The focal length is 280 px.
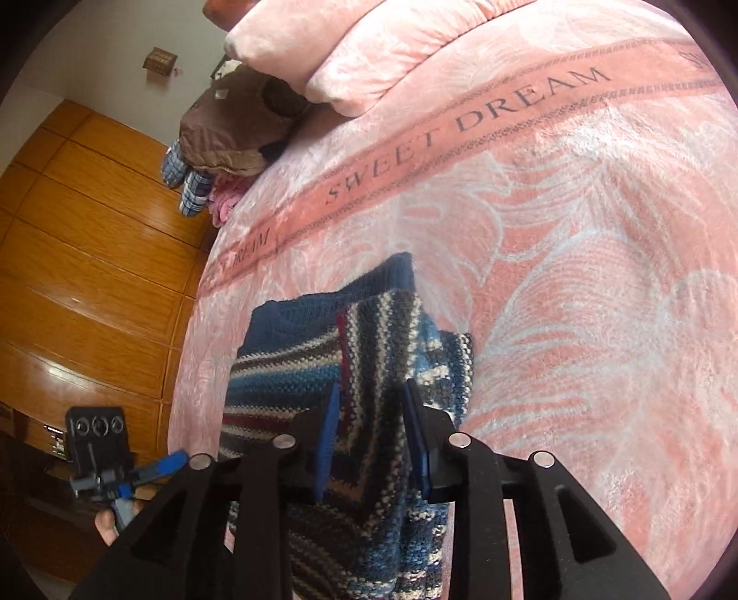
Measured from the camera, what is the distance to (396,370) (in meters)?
0.141

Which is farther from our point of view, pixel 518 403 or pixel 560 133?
pixel 560 133

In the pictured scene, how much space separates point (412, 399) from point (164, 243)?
2231 mm

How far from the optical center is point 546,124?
177 mm

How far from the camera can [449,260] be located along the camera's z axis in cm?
21.3

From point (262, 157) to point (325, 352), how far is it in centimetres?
77.4

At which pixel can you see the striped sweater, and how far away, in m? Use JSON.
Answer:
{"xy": [350, 369], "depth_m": 0.163}

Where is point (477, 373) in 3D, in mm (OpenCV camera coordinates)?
(69, 38, 169)

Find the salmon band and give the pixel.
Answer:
[484, 124]

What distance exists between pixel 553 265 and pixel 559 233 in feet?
0.081

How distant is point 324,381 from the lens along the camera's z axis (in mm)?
177

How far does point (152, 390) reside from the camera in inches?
55.85

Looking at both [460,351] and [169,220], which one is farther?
[169,220]

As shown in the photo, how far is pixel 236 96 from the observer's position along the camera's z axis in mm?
596

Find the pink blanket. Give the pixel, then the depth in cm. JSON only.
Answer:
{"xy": [599, 277], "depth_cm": 12.8}

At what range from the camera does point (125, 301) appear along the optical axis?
136.8cm

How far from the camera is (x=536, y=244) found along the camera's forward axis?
16.4cm

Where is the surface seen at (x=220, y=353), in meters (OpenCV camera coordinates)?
(-0.285, 0.074, 0.488)

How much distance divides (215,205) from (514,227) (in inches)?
43.93

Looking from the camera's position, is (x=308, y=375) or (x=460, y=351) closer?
(x=460, y=351)
